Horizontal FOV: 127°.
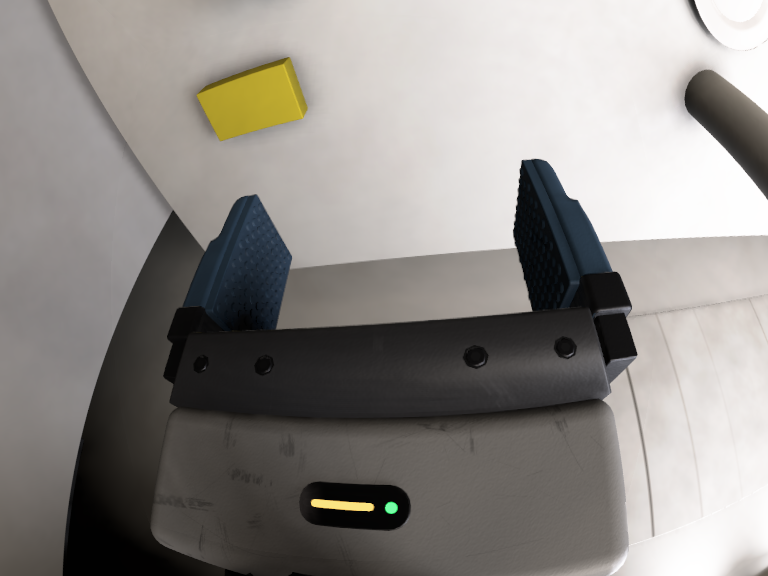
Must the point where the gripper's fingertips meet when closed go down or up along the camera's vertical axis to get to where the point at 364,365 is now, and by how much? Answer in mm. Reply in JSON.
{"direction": "down", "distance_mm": 44}

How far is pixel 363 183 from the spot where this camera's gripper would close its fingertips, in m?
0.42

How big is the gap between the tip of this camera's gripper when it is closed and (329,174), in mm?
418

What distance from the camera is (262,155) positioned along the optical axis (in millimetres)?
478

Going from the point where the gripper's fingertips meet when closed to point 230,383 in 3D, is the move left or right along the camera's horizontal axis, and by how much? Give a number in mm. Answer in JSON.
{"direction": "left", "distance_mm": 36}

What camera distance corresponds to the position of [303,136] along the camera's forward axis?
1.488 feet

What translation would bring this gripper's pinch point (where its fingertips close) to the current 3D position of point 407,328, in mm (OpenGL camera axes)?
(2, -37, 60)

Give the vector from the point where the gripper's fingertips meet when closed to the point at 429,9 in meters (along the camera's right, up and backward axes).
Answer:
(0.049, 0.287, -0.175)

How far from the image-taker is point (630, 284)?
0.83m

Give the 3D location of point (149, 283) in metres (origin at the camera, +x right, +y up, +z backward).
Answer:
(-0.977, 0.019, -1.222)

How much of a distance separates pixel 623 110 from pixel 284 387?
0.55 metres

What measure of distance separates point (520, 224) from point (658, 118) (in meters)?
0.50

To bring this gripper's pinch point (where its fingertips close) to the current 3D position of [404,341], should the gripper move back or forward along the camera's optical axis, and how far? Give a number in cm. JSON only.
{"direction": "back", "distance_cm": 6.1}

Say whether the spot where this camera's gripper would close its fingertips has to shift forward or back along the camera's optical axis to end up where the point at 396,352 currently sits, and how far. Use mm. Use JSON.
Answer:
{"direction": "back", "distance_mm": 62}

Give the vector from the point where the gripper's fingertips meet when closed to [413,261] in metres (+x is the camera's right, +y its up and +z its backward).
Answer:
(0.084, 0.049, -0.893)

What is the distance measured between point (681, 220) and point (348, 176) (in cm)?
67.0

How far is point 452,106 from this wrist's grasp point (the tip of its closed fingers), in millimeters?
362

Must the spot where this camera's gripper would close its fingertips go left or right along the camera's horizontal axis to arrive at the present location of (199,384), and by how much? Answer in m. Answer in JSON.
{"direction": "left", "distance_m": 0.045}

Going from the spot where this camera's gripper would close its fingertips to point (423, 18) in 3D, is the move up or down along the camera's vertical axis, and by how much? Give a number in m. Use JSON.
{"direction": "up", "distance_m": 0.280}

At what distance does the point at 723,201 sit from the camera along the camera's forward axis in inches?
18.15
